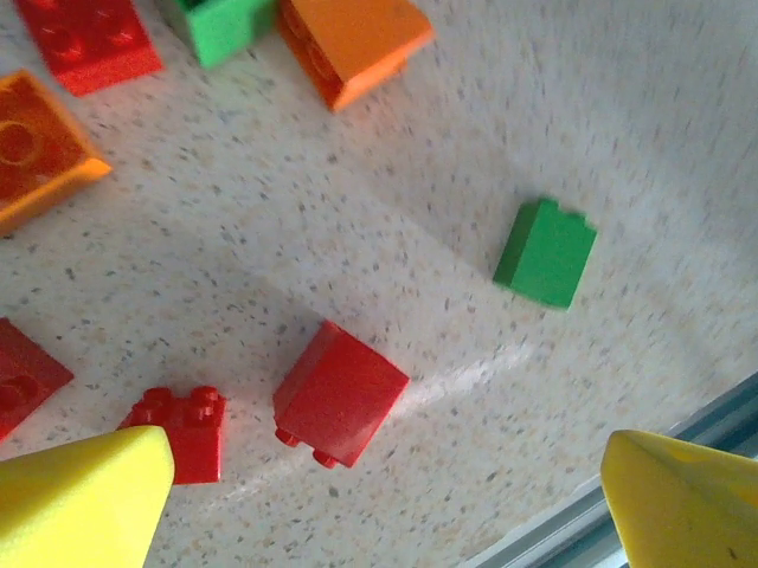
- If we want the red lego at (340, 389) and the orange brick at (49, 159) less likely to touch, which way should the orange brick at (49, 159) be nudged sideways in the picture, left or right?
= left
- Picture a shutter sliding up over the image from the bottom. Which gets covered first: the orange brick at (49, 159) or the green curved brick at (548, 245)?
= the green curved brick
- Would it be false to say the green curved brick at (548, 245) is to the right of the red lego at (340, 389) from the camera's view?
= no
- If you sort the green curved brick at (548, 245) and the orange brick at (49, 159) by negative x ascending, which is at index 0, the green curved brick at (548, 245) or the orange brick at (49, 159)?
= the green curved brick
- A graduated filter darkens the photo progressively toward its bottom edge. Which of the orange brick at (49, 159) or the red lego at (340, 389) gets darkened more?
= the red lego
